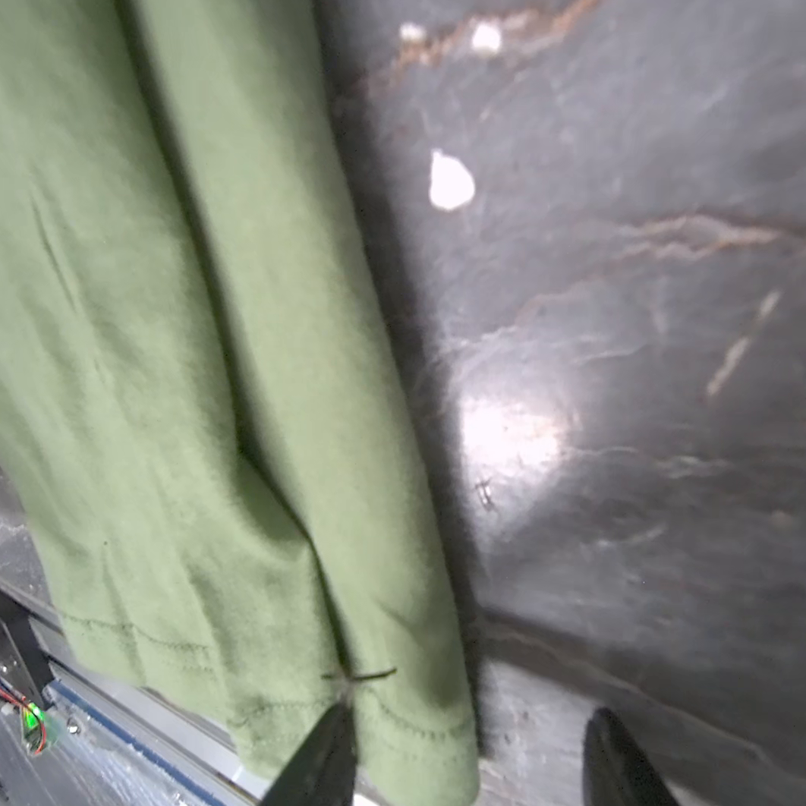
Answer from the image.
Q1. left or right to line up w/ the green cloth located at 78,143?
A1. Left.

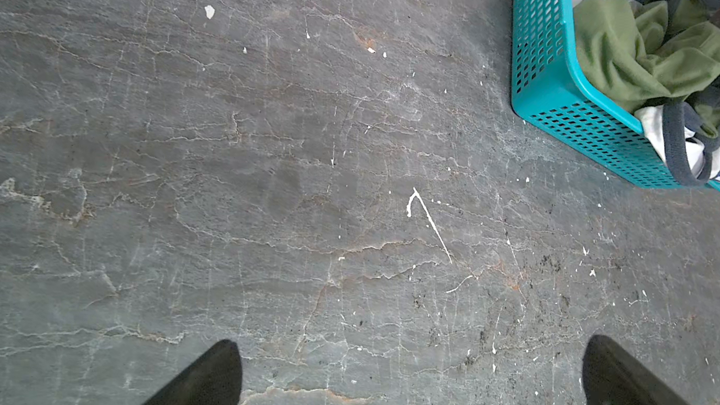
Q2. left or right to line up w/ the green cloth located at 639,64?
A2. Right.

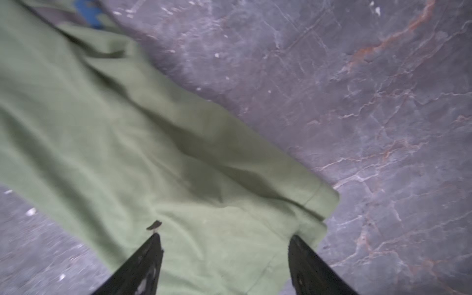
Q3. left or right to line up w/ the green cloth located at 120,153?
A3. Left.

